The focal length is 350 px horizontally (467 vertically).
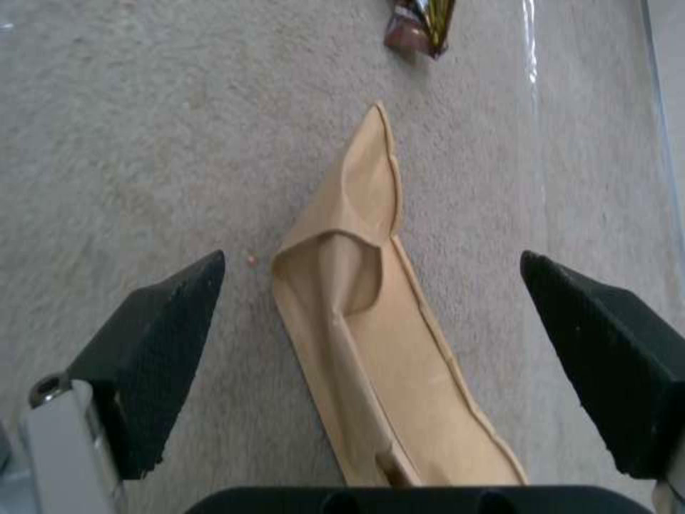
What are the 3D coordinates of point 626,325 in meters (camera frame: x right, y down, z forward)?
(0.066, 0.011, 0.080)

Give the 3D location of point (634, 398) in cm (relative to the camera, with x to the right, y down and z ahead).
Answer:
(6.5, 2.3, 7.6)

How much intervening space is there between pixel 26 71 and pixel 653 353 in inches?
8.96

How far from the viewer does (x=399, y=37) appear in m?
0.257

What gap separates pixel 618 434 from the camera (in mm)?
81

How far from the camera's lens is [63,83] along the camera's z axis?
153 millimetres

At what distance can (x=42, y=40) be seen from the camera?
15.2 cm

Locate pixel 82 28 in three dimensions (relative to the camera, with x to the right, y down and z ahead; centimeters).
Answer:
(-12.1, -8.1, 16.0)

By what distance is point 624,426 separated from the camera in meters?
0.079

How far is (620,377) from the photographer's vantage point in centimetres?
8.0

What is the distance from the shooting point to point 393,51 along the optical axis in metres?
0.264

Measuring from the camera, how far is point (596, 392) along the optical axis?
8.8 centimetres

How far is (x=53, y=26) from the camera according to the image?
0.154 meters
